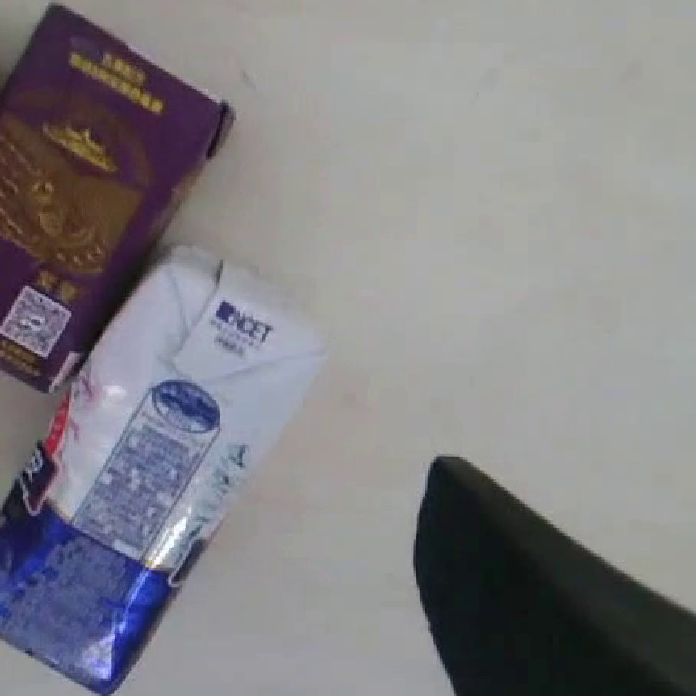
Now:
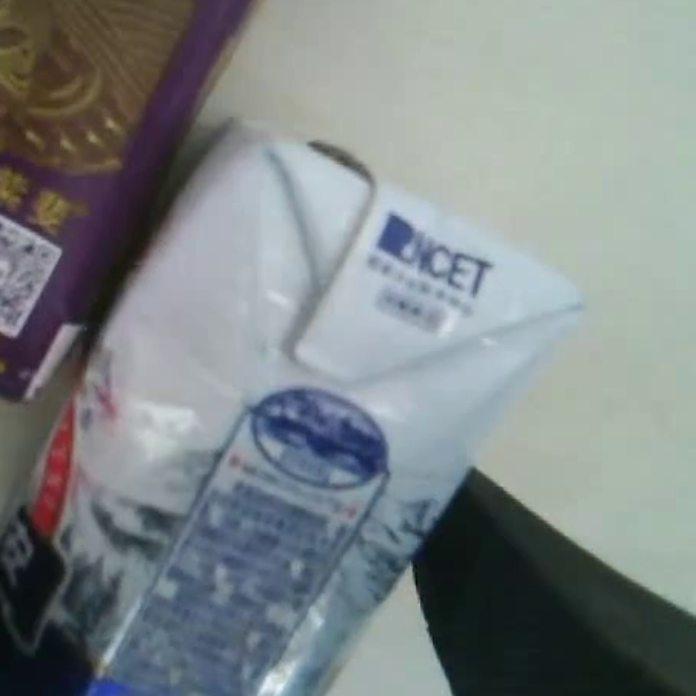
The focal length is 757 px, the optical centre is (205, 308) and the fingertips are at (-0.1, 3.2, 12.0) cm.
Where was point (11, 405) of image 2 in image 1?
[41, 394]
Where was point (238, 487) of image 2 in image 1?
[144, 427]
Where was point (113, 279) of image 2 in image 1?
[98, 328]
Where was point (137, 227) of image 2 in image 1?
[115, 301]
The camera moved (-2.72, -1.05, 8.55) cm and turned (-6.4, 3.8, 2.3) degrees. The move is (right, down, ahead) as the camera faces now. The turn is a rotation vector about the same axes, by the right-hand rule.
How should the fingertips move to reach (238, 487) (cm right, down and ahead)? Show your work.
Match in image 1: (144, 427)
Lens distortion: small
With the camera's turn undone = (144, 427) rotated by (6.4, -3.8, -2.3) degrees = (97, 345)
Parallax in y = 345 − 487 = -142 px
Pixels from centre = 345 − 308 = 37 px
Depth = (focal length × move down − pixels from centre × move ahead) / parallax = (757 × (-1.05) − 37 × 8.55) / (-142) = (-794.85 − 316.35) / (-142) = -1111.2 / (-142) = 7.8 cm
Right of the camera = (x − centre x) × depth / focal length = (238 − 205) × 7.8 / 757 = 0.3 cm
Down from the camera = (y − centre y) × depth / focal length = (487 − 308) × 7.8 / 757 = 1.8 cm
Offset = (right, down, depth) − fingertips = (0.3, 1.8, 7.8) − (-0.1, 3.2, 12.0) = (0.4, -1.4, -4.2) cm
Is that point where the fingertips would close? no
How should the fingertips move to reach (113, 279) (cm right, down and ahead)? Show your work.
Match in image 1: (98, 328)
Lens distortion: small
With the camera's turn undone = (98, 328) rotated by (6.4, -3.8, -2.3) degrees = (45, 248)
Parallax in x = 45 − 113 = -68 px
Pixels from centre = 45 − 205 = -160 px
Depth = (focal length × move right − pixels from centre × move ahead) / parallax = (757 × (-2.72) − (-160) × 8.55) / (-68) = (-2059.04 − (-1368)) / (-68) = -691.04 / (-68) = 10.2 cm
Right of the camera = (x − centre x) × depth / focal length = (113 − 205) × 10.2 / 757 = -1.2 cm
Down from the camera = (y − centre y) × depth / focal length = (279 − 308) × 10.2 / 757 = -0.4 cm
Offset = (right, down, depth) − fingertips = (-1.2, -0.4, 10.2) − (-0.1, 3.2, 12.0) = (-1.1, -3.6, -1.8) cm
Is that point where the fingertips would close? no
